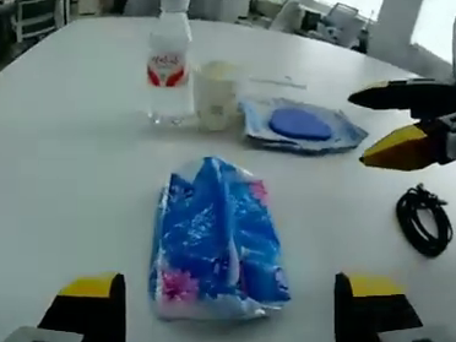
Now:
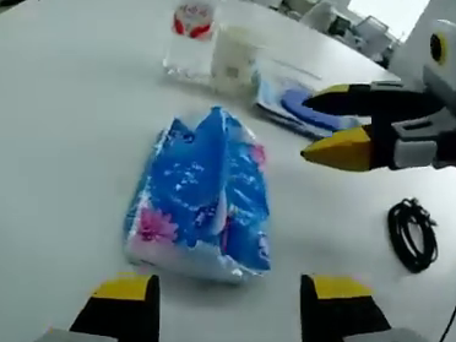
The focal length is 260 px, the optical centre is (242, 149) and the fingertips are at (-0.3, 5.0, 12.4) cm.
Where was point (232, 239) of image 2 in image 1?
[250, 281]
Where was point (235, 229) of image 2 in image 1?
[251, 271]
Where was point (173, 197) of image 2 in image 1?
[188, 254]
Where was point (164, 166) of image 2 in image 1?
[173, 224]
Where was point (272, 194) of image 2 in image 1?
[279, 225]
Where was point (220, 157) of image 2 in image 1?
[222, 205]
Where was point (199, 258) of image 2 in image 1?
[222, 307]
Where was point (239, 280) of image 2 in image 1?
[261, 316]
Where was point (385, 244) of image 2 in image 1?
[398, 236]
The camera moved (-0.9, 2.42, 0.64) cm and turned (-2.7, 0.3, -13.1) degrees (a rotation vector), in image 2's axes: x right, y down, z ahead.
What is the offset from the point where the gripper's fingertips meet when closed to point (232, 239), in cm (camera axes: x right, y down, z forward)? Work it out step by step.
In image 1: (250, 281)
Lens distortion: too large to triangulate
Depth by eye ≈ 17.0 cm
Right of the camera ≈ -0.6 cm
Down from the camera ≈ 6.1 cm
Offset = (right, down, depth) - fingertips = (-0.6, 6.1, 17.0) - (-0.3, 5.0, 12.4) = (-0.3, 1.1, 4.6) cm
Is that point where the fingertips would close? no
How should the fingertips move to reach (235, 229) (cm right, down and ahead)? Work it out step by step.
In image 1: (251, 271)
Lens distortion: too large to triangulate
Depth by eye ≈ 17.4 cm
Right of the camera ≈ -0.4 cm
Down from the camera ≈ 5.5 cm
Offset = (right, down, depth) - fingertips = (-0.4, 5.5, 17.4) - (-0.3, 5.0, 12.4) = (-0.1, 0.5, 5.0) cm
Is that point where the fingertips would close? no
